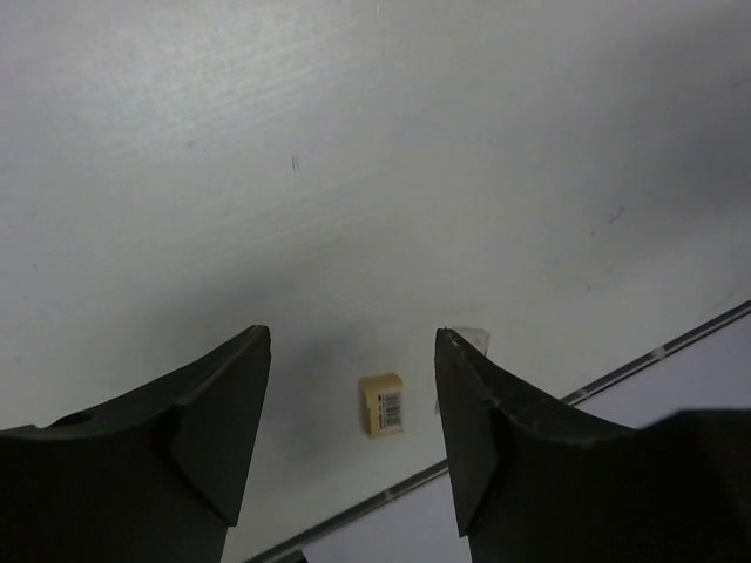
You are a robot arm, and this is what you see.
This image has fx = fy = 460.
Question: How broad is the yellow eraser at (x=381, y=389), in cm?
Answer: About 2.2 centimetres

Question: Estimate the actual length of the yellow eraser at (x=381, y=389). In cm, please.
Answer: About 3.5 centimetres

